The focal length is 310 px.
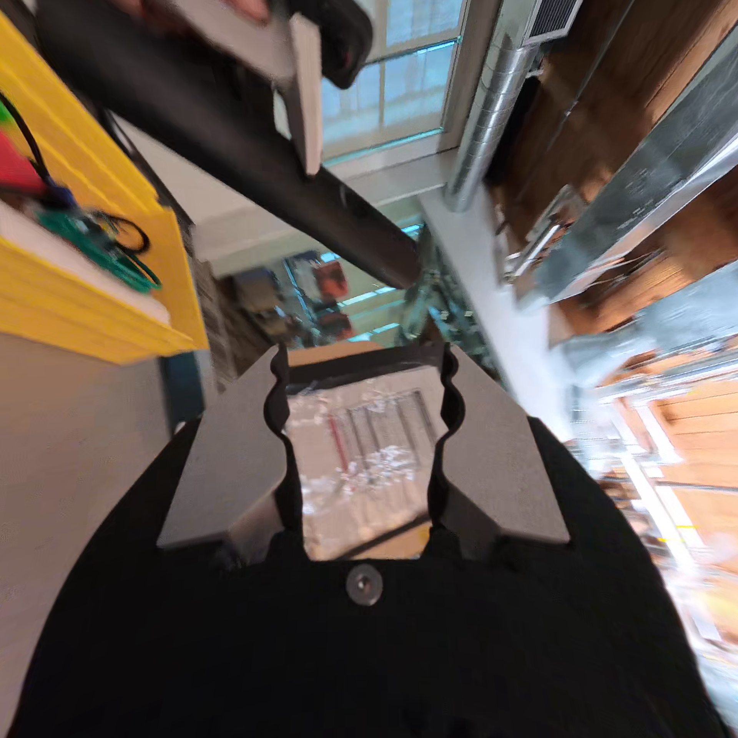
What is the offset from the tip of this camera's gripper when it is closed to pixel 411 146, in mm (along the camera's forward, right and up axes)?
(3098, 448, 2322)

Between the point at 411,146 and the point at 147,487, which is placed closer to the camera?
the point at 147,487

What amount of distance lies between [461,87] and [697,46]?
1.684 metres

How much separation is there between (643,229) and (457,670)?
247.0 centimetres

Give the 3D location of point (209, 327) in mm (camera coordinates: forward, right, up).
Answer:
(2762, -1425, 372)

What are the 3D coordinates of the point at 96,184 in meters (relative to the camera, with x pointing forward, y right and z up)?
(0.353, -0.311, 0.211)

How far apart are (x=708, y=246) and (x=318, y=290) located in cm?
350.4

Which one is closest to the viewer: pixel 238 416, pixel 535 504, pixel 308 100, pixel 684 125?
pixel 535 504

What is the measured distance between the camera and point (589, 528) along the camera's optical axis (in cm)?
6.2

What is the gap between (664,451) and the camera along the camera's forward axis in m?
2.308

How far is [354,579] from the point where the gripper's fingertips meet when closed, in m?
0.112

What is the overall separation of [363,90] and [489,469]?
11.618 ft

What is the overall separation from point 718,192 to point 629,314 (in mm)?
1017

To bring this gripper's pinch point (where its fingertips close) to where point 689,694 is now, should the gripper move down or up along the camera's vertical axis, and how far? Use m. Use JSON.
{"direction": "down", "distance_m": 0.058}

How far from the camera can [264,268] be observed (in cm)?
371.9

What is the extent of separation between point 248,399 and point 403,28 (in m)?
3.485

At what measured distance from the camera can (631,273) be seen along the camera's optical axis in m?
2.478

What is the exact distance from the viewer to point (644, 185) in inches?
62.71

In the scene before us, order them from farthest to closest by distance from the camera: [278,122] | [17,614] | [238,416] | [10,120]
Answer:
[278,122] → [10,120] → [17,614] → [238,416]

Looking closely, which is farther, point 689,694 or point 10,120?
point 10,120

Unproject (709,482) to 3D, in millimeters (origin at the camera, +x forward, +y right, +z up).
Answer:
(2474, 2720, -911)

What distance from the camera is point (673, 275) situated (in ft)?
7.379

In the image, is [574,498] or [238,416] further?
[238,416]

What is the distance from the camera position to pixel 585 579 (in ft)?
0.178

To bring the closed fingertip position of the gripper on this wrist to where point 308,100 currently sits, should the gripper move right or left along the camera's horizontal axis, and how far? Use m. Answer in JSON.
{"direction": "left", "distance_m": 0.024}

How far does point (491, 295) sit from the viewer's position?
3.072 meters

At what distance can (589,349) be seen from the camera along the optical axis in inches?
94.34
